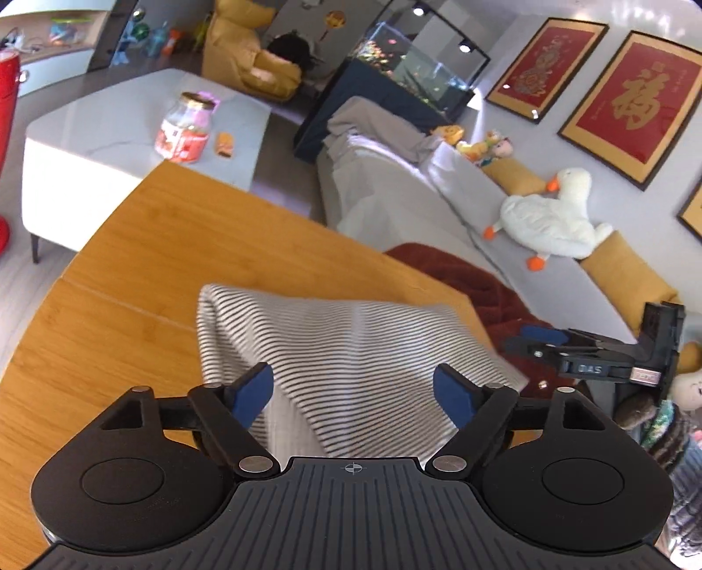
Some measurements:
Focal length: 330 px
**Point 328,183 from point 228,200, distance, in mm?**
1468 millimeters

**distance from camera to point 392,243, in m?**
0.966 meters

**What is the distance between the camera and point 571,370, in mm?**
215 millimeters

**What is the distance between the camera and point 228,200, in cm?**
39.1 centimeters

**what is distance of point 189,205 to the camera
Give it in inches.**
13.2 inches

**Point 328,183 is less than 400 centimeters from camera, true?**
Yes

